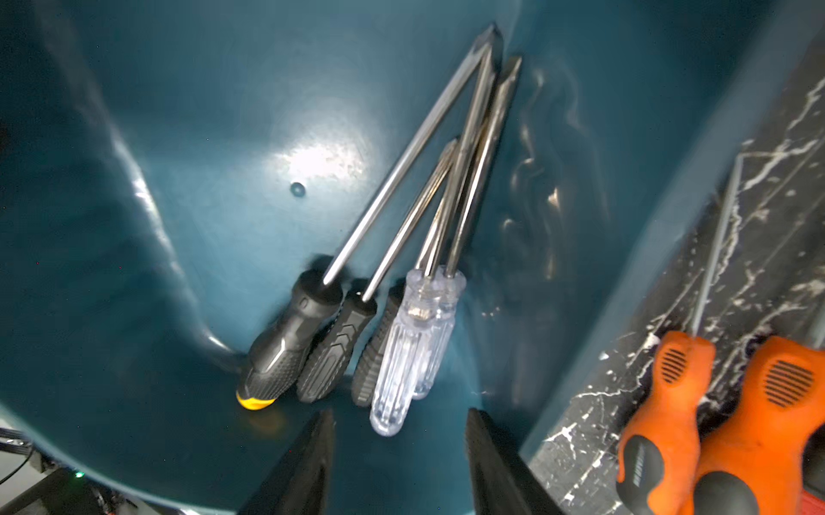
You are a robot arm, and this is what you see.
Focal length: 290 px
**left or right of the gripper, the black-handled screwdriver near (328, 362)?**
left

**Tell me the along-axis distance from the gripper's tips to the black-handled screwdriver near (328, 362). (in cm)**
4.0 centimeters

